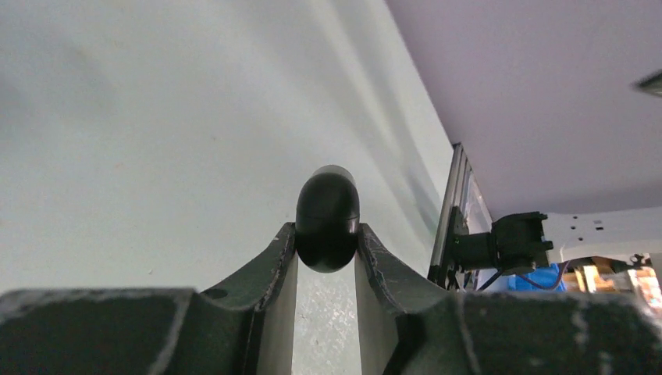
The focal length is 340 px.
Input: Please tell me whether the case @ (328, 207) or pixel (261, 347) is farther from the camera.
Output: case @ (328, 207)
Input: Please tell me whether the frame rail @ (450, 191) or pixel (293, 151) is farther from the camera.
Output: frame rail @ (450, 191)
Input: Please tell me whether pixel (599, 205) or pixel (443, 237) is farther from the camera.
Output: pixel (599, 205)
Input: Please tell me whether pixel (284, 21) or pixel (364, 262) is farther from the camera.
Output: pixel (284, 21)
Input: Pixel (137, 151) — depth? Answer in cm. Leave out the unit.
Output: 20.6
